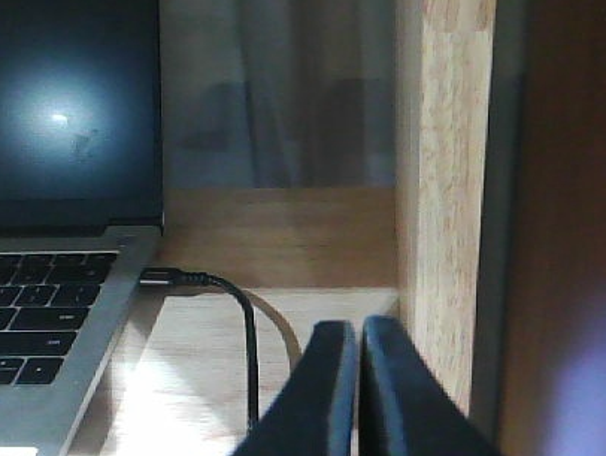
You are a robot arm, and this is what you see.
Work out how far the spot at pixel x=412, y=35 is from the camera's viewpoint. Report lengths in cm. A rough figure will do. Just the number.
25
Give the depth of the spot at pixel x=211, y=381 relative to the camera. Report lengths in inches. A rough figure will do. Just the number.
15
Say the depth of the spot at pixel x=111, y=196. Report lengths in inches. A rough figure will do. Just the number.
19
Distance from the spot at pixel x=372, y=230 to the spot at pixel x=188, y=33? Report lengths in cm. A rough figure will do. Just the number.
21
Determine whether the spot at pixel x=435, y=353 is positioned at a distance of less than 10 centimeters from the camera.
no
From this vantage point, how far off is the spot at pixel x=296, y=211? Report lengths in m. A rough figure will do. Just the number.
0.52
